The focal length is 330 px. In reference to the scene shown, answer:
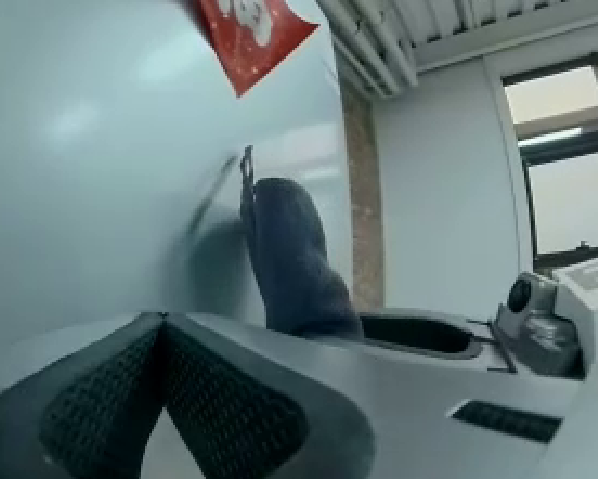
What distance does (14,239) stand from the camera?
0.089m

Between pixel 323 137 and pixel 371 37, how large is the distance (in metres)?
2.287

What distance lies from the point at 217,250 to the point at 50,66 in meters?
0.136

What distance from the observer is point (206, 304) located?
0.186 meters

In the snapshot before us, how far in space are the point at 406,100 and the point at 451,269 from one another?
1.465 m

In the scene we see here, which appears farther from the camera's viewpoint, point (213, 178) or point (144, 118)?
point (213, 178)

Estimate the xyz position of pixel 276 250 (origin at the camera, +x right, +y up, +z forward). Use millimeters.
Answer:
(-10, -5, 163)

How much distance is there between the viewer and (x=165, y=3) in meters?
0.148

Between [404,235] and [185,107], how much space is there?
294.6 cm

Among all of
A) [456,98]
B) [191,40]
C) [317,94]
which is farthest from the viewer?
[456,98]

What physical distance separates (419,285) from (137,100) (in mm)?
2983

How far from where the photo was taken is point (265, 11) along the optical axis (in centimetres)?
23.5

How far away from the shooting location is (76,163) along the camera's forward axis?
0.360ft

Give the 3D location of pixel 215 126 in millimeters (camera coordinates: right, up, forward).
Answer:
(-48, 68, 190)

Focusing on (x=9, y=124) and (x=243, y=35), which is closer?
(x=9, y=124)

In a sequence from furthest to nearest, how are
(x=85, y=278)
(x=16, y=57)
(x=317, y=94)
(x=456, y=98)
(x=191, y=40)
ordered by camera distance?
(x=456, y=98), (x=317, y=94), (x=191, y=40), (x=85, y=278), (x=16, y=57)

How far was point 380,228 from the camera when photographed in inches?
115.43

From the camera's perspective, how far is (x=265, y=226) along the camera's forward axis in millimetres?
164

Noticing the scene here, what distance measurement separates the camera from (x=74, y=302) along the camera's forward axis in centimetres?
11.4

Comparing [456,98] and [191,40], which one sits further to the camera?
[456,98]

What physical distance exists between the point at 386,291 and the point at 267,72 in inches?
114.65

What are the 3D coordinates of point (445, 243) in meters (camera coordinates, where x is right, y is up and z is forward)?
(1.174, -0.063, 2.831)

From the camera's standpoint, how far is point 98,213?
0.121 metres
